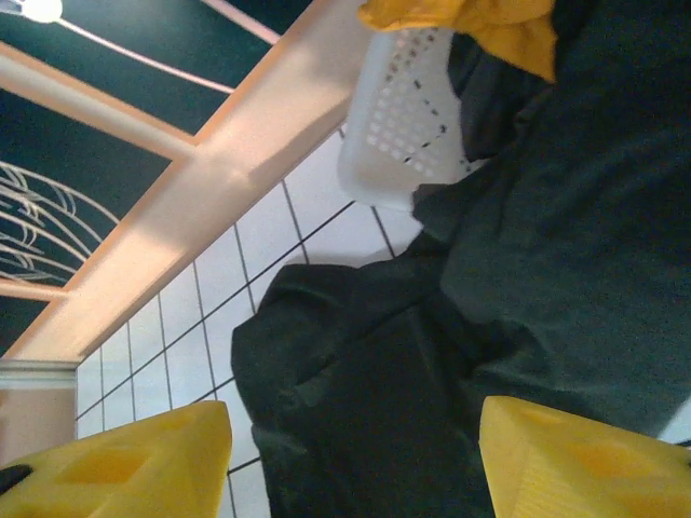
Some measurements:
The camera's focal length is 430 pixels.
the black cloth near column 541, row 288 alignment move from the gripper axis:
right 0.095 meters; down 0.033 meters
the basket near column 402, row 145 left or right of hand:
right
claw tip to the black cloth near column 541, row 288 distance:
0.154 meters
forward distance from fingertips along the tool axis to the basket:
0.302 meters
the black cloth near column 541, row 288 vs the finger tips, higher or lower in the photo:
higher
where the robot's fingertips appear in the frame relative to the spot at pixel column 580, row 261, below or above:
below
